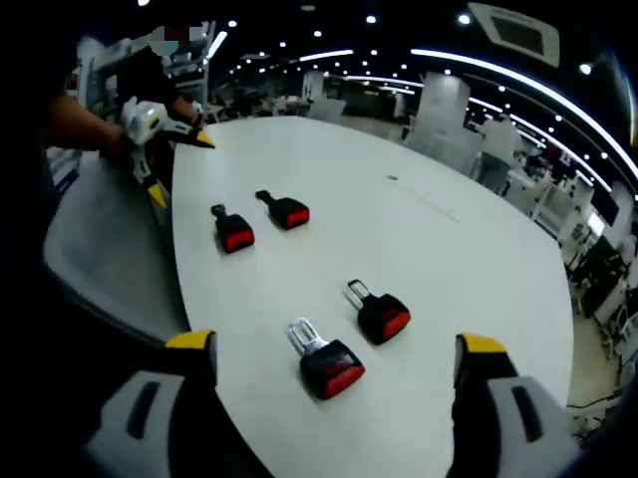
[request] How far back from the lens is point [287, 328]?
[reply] approx. 22.5cm
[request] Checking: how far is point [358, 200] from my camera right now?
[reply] approx. 46.6cm
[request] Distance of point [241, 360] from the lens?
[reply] approx. 18.4cm
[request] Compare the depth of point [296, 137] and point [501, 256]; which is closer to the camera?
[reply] point [501, 256]
